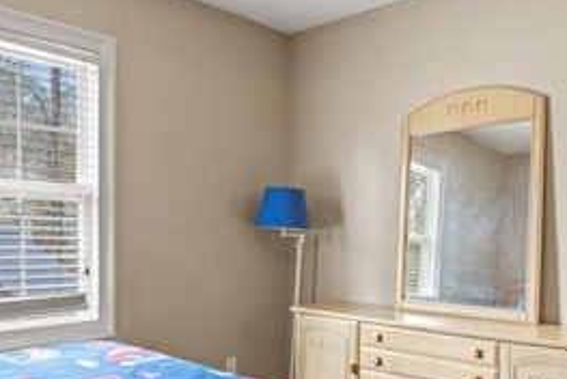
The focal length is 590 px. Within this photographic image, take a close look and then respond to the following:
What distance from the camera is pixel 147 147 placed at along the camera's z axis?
3.27 m

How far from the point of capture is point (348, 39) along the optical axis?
3850mm

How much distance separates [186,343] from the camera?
3358 mm

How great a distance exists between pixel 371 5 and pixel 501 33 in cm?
82

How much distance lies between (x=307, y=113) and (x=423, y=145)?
0.93 m

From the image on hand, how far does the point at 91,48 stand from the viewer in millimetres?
3055

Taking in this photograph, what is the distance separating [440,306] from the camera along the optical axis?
3.20 meters

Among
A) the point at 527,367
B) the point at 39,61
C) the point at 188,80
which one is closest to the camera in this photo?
the point at 527,367

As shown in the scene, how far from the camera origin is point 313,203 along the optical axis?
3934mm

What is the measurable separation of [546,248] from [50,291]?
7.99 feet

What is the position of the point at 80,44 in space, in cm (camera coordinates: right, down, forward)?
(-101, -71, 301)

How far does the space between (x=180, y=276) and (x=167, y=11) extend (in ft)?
4.91

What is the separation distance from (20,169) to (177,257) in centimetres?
98

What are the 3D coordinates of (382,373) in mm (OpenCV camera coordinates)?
(502, 950, 2955)

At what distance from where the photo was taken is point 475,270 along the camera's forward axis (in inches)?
122

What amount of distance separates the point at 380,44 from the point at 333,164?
2.56 ft

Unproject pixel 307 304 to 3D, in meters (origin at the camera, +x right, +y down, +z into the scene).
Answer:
(0.15, 0.76, 3.79)

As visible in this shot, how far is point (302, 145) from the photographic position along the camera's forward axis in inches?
159

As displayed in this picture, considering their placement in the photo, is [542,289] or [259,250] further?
[259,250]

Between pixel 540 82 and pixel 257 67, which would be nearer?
pixel 540 82

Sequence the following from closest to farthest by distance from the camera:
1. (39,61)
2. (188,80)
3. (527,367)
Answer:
1. (527,367)
2. (39,61)
3. (188,80)

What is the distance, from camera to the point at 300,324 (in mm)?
3405
